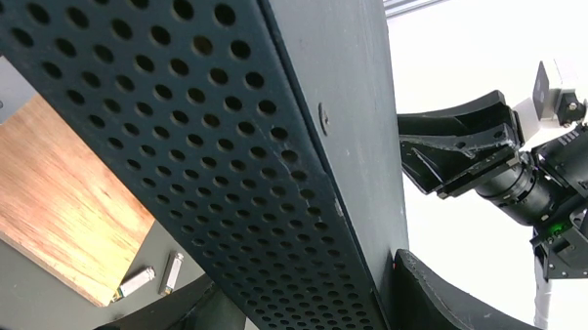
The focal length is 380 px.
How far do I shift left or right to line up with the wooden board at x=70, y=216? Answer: Probably 9.0 in to the left.
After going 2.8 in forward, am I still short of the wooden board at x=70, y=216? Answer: yes
